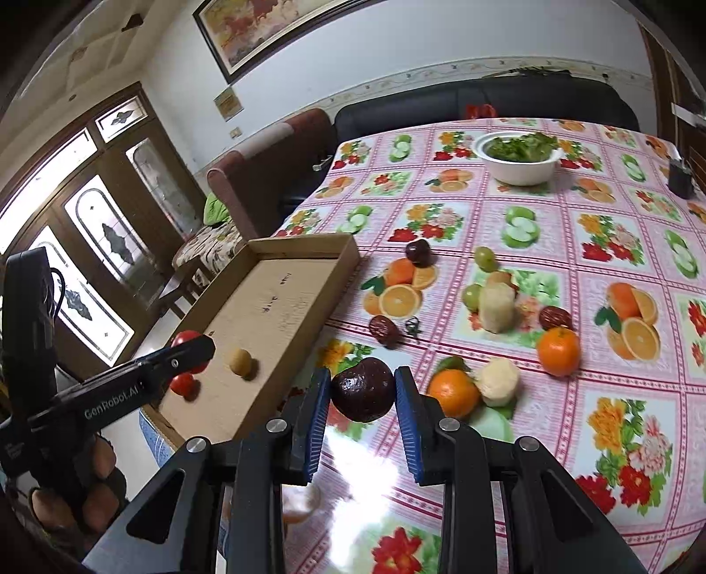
Q: Check if the spot at [196, 107] is closer to camera than the spot at [561, 379].
1: Yes 2: No
A: 2
Q: Along the viewing direction, how far away is the spot at [134, 311]?
1: 220.8 cm 2: 470.1 cm
A: 1
Q: closer one? the spot at [267, 159] / the spot at [403, 379]
1: the spot at [403, 379] 2: the spot at [267, 159]
A: 1
Q: Which is farther away in this picture, the spot at [440, 108] or the spot at [583, 211]?
1: the spot at [440, 108] 2: the spot at [583, 211]
A: 1
Q: Determine the distance from the spot at [403, 379] to the spot at [267, 159].
1: 262.5 cm 2: 445.6 cm 3: 756.2 cm 4: 154.7 cm
A: 4
